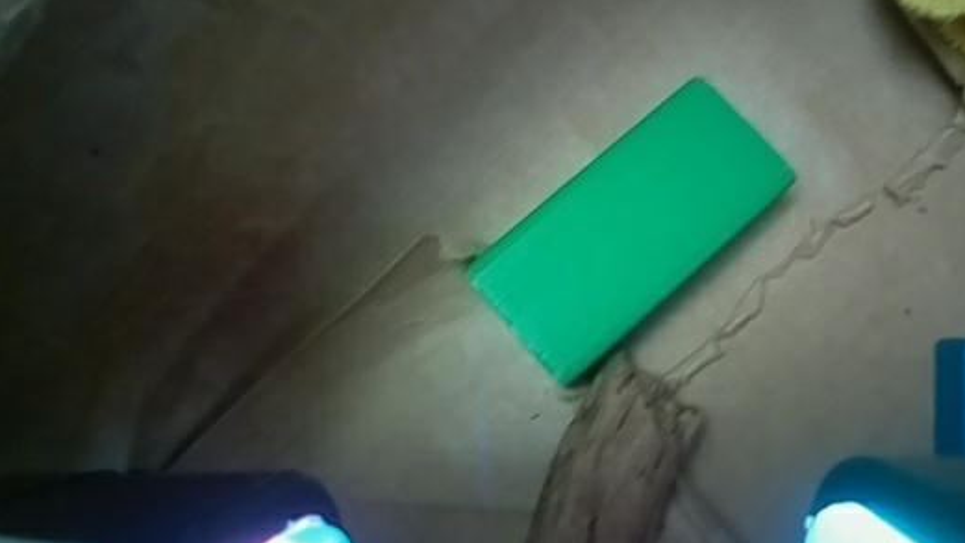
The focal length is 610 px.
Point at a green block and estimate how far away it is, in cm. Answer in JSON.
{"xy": [610, 245], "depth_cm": 11.5}
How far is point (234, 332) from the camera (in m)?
0.13
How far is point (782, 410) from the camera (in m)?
0.13
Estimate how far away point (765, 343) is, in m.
0.13
